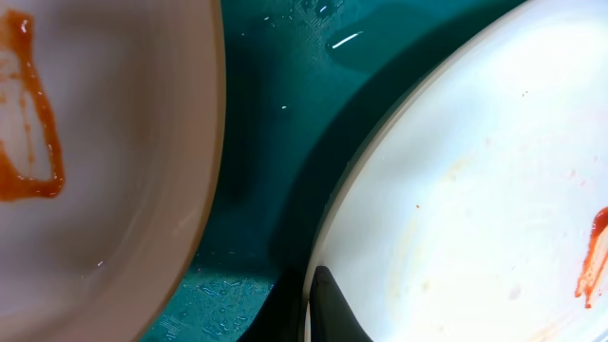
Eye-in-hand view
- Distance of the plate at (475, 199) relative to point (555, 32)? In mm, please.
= 53
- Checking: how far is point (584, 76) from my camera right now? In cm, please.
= 10
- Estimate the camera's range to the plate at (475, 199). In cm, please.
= 10
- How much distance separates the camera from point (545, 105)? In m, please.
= 0.10
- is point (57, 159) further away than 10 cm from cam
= Nope
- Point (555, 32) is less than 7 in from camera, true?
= Yep
